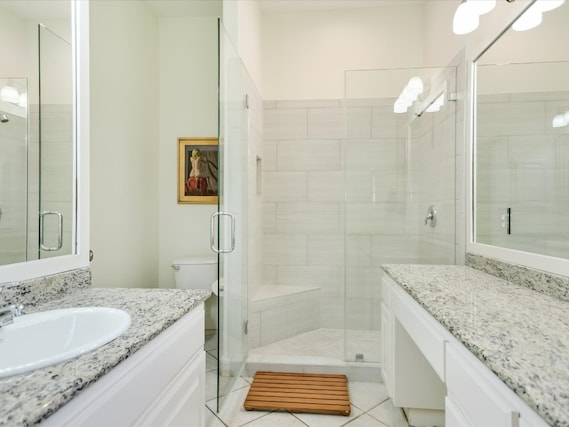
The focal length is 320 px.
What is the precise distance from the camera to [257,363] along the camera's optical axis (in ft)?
7.65

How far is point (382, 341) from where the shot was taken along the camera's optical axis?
2.03 m

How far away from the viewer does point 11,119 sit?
107cm

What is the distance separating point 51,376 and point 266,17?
3380mm

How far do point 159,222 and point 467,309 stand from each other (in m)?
2.65

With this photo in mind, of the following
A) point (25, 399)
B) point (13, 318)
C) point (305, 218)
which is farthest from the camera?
point (305, 218)

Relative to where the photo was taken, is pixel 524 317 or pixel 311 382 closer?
pixel 524 317

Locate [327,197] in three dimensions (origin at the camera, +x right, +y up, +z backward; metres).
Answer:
(0.42, 0.15, -3.09)

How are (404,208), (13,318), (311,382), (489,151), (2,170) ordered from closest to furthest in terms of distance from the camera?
(13,318), (2,170), (489,151), (311,382), (404,208)

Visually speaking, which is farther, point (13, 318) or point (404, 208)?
point (404, 208)

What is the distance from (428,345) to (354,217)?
1567mm

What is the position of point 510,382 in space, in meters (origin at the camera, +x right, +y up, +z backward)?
(0.43, -0.32, -0.60)

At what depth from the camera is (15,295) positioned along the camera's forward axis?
99 cm

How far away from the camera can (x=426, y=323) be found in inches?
47.5

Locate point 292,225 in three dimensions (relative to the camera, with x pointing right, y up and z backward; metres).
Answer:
(0.08, -0.12, -3.12)

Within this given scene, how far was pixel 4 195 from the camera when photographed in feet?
3.43

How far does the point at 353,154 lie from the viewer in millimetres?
2668

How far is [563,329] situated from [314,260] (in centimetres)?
231

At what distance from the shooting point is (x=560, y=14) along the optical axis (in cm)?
120

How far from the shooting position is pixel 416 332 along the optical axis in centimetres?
133

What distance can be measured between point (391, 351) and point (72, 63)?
6.64 ft

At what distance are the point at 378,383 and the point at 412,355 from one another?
0.67 meters

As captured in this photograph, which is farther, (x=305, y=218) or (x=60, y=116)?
(x=305, y=218)
